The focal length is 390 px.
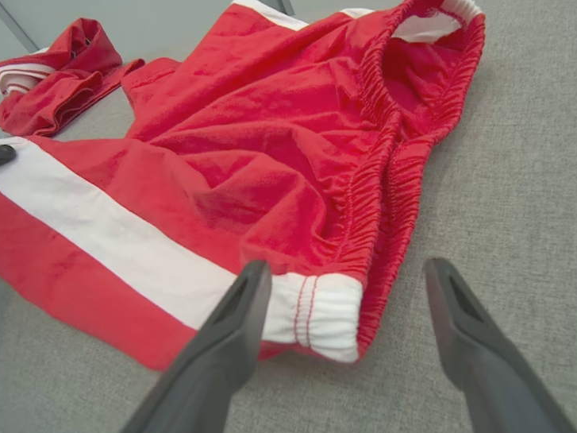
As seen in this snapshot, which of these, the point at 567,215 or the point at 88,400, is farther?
the point at 88,400

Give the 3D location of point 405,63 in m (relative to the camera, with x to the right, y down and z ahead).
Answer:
(0.061, -0.079, 0.201)

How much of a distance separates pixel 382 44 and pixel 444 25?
0.04 metres

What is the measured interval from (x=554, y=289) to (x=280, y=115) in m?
0.16

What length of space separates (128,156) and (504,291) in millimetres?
213

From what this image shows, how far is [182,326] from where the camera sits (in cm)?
17.1

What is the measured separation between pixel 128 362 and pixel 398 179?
0.15 m

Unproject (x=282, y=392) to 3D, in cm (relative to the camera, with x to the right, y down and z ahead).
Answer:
(-0.2, 6.7, 14.6)

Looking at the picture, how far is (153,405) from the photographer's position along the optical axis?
2.60 inches

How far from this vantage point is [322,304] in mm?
110

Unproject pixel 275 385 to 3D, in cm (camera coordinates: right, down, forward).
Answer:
(-0.5, 6.5, 14.9)

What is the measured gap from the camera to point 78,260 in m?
0.22

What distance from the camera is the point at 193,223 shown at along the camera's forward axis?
205mm

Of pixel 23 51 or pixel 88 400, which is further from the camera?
pixel 23 51

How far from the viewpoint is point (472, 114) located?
18.5 cm

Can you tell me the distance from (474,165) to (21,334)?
27.8 cm

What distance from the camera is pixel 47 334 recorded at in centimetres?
23.9

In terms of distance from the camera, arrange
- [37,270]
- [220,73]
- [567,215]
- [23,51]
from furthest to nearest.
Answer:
[23,51]
[220,73]
[37,270]
[567,215]

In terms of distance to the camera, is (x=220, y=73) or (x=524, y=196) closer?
(x=524, y=196)

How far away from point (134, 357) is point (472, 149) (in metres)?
0.18

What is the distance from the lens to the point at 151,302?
188 mm

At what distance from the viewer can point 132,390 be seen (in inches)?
7.29

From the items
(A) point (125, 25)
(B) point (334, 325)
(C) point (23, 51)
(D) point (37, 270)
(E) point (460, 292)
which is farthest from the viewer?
(C) point (23, 51)
